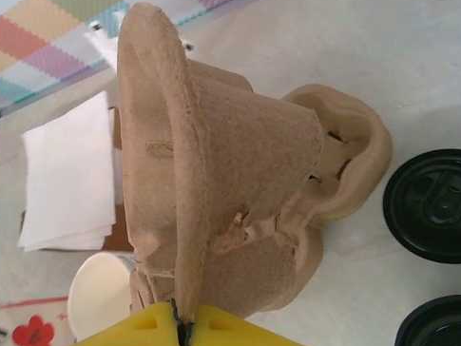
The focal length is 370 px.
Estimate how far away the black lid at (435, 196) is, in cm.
29.6
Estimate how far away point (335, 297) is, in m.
0.378
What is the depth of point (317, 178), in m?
0.362
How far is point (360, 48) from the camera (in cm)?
40.7
